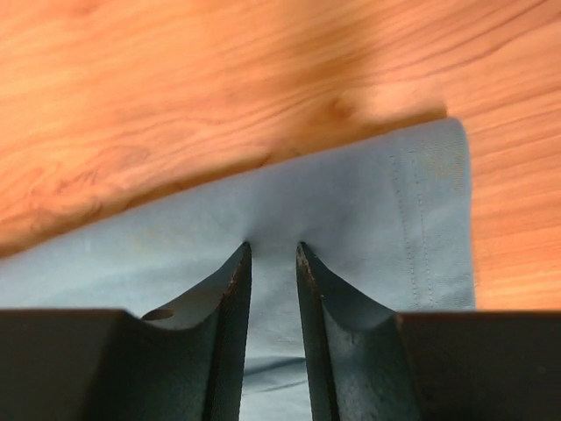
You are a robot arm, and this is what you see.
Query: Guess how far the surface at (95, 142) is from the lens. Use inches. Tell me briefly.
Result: Depth: 5.6 in.
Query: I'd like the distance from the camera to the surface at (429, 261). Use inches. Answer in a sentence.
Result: I'd say 5.6 in.
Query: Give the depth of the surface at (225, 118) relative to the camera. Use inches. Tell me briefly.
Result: Estimated at 5.1 in.
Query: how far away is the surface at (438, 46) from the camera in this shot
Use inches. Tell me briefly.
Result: 4.3 in from the camera.
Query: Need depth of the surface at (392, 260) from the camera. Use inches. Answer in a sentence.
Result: It's 5.6 in away.
